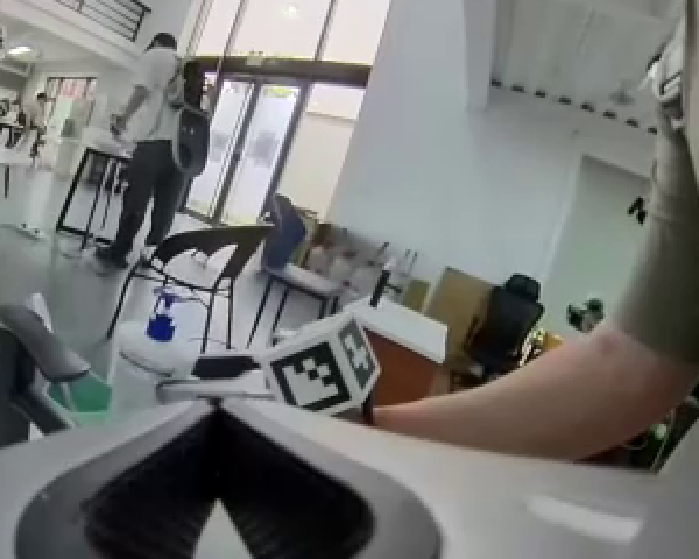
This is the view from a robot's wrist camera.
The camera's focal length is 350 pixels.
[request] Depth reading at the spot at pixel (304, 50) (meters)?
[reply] 4.07 meters.
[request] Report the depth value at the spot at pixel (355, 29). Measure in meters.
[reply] 3.91 meters.
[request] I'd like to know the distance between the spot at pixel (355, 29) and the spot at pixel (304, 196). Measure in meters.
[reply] 2.24 meters.
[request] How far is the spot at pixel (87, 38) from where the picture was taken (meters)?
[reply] 3.44 meters.
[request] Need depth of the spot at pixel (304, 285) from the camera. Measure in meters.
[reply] 1.77 meters.
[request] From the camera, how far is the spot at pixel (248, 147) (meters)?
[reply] 4.45 meters.
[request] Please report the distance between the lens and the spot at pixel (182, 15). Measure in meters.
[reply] 4.09 meters.
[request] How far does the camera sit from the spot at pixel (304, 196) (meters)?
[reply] 4.30 meters.
